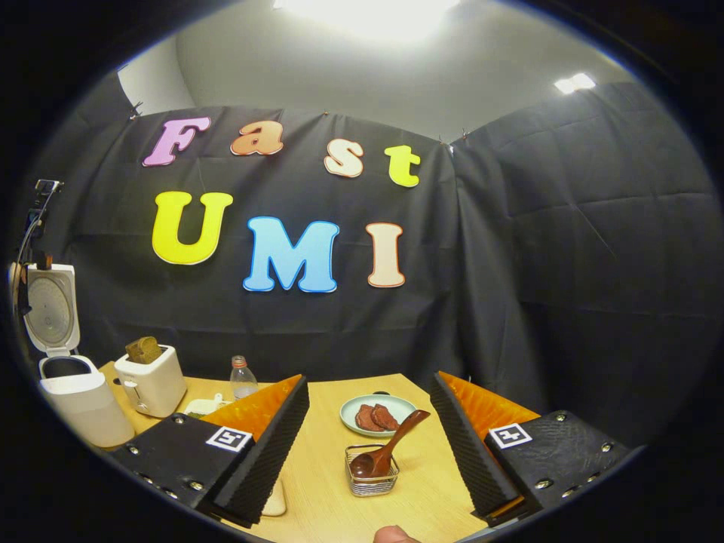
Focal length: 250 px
Let me know whether the spot at (210, 286) is farther from the camera than 30 centimetres. -> yes
depth check: the pale green plate at pixel (351, 419) vs the spot at (404, 318), which is farther -> the spot at (404, 318)
How far does the small tray at pixel (204, 406) lie from the point of view of this shot? -> 43.7 centimetres
The spot at (415, 402) vs the spot at (203, 307), which is nearer the lens? -> the spot at (415, 402)
Need the farther of the spot at (291, 179) and the spot at (369, 388) from the camera. -> the spot at (291, 179)
Work out how far the pale green plate at pixel (351, 419) is from the small tray at pixel (204, 406). -> 39.5 centimetres
Measure how far the spot at (291, 179) and the spot at (249, 193) are from each other. -> 18.3 centimetres
